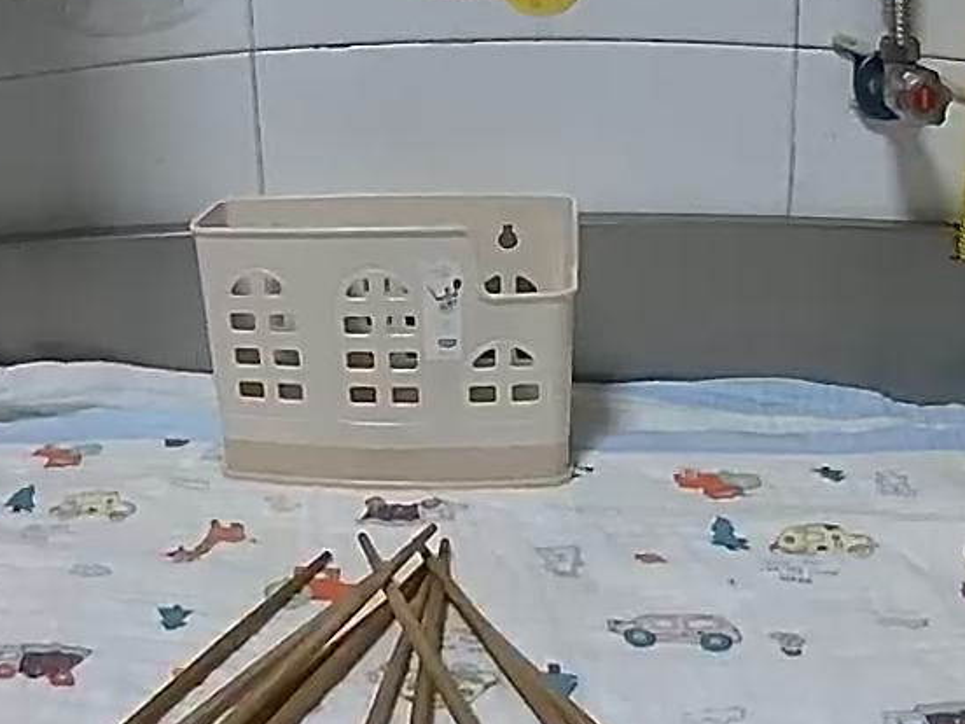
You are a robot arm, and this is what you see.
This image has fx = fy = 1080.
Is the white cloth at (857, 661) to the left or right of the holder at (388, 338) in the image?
right
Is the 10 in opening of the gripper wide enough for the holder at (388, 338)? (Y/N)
Y
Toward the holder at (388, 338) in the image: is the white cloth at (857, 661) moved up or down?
up
